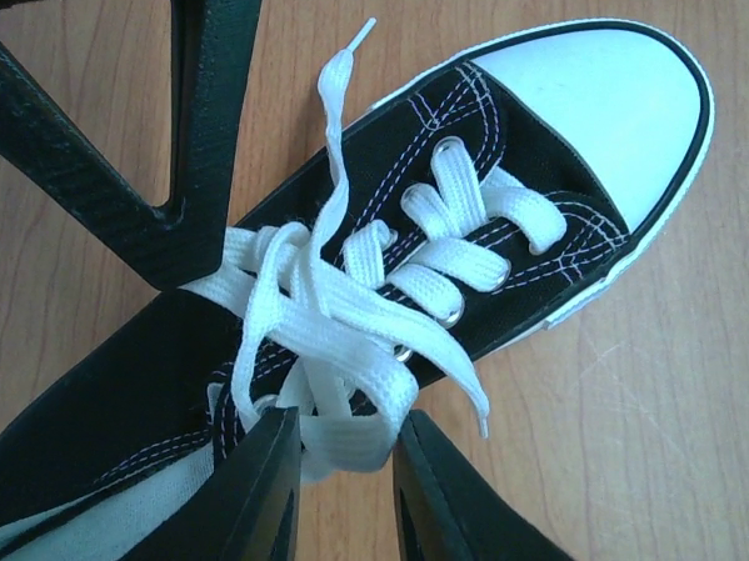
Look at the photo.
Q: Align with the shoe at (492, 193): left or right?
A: Confirmed: right.
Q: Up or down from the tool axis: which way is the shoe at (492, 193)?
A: You'd move up.
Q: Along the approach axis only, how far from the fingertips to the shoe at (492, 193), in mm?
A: Roughly 54mm ahead of the tips.
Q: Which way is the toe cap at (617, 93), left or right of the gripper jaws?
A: Right, no doubt.
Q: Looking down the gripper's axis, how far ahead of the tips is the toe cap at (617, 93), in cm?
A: Around 7.2cm to go.
